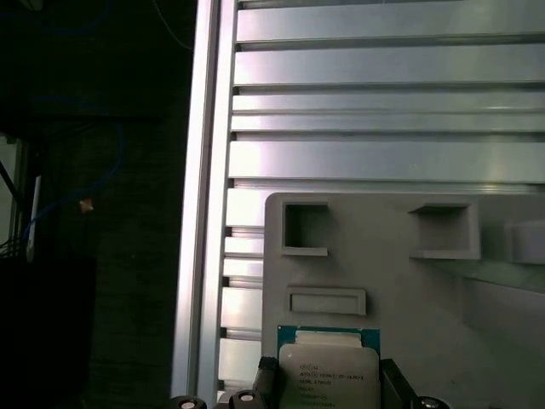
- Give me the range from the camera to the ribbed aluminium worktop located at column 383, row 112.
Options: 0.17 m | 0.27 m
- 0.27 m
- From where the camera sits, does the spot at column 164, row 287 lie nearer than the spot at column 316, row 191?
Options: Yes | No
- No
- I'd like to know the distance between the ribbed aluminium worktop located at column 383, row 112 and the grey plastic tray located at column 409, row 290.
Options: 1.34 m | 0.63 m | 0.30 m | 0.14 m
- 0.14 m
- In terms of depth, which comes first from the camera: the spot at column 100, row 239 or the grey plastic tray located at column 409, row 290?
Options: the grey plastic tray located at column 409, row 290 | the spot at column 100, row 239
- the grey plastic tray located at column 409, row 290
- What is the depth value of the spot at column 448, row 140?
Options: 0.12 m | 0.26 m
- 0.26 m
- Distance, the spot at column 390, row 204 to the spot at column 164, row 287?
Options: 0.42 m | 0.65 m | 1.55 m | 1.00 m
- 1.00 m
- What's the depth to the spot at column 390, row 204?
Options: 0.13 m | 0.25 m
- 0.25 m
- Tell me how far into the scene the spot at column 527, row 101 sits, measured from the camera.
Options: 0.38 m | 0.57 m | 0.84 m | 0.26 m
- 0.26 m
